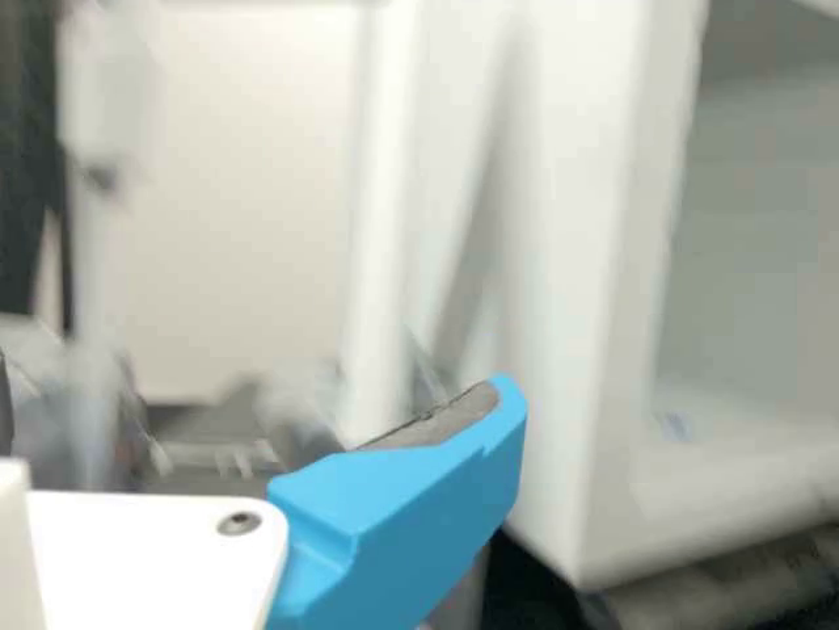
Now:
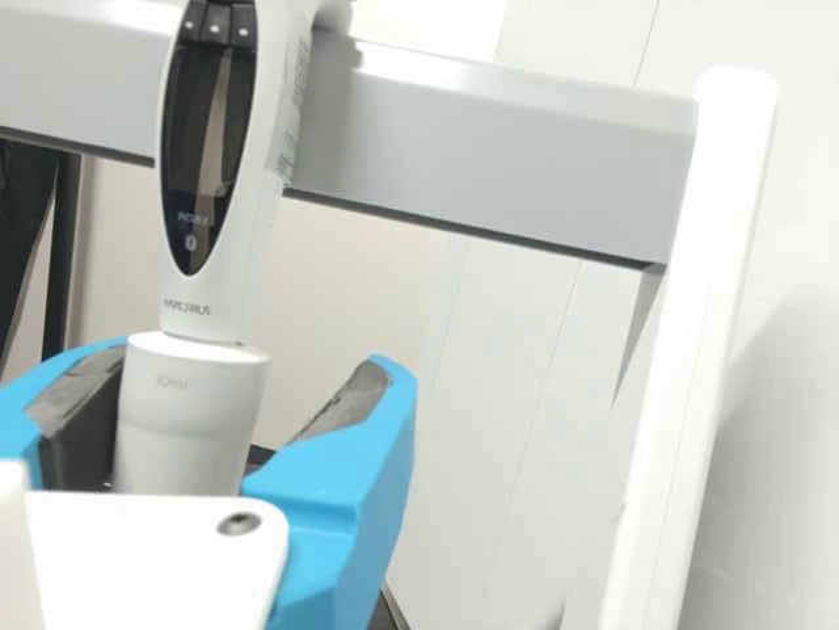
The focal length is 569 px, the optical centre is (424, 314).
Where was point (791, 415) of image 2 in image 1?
[519, 69]
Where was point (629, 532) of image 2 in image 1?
[377, 98]
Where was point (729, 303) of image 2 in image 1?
out of view
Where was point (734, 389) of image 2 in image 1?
[496, 77]
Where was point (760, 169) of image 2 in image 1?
out of view
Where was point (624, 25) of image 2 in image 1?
out of view
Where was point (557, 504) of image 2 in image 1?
[427, 236]
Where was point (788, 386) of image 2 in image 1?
[516, 52]
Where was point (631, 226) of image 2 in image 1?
out of view
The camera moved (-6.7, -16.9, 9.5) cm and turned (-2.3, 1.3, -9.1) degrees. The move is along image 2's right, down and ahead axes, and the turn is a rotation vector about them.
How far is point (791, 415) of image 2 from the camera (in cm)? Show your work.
Same point in image 1: (519, 69)
Lens distortion: small
Without the rotation = (519, 69) rotated by (2.3, -1.3, 9.1) degrees = (547, 60)
Parallax in y = 60 - 415 = -355 px
Pixels from centre = 60 - 314 = -254 px
Depth = (focal length × move down - pixels from centre × move ahead) / parallax = (569 × (-16.9) - (-254) × 9.5) / (-355) = (-9616.1 - (-2413)) / (-355) = -7203.1 / (-355) = 20.3 cm
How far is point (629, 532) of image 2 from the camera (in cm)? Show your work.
Same point in image 1: (377, 98)
Lens distortion: small
Without the rotation = (377, 98) rotated by (2.3, -1.3, 9.1) degrees = (400, 65)
Parallax in y = 65 - 532 = -467 px
Pixels from centre = 65 - 314 = -249 px
Depth = (focal length × move down - pixels from centre × move ahead) / parallax = (569 × (-16.9) - (-249) × 9.5) / (-467) = (-9616.1 - (-2365.5)) / (-467) = -7250.6 / (-467) = 15.5 cm
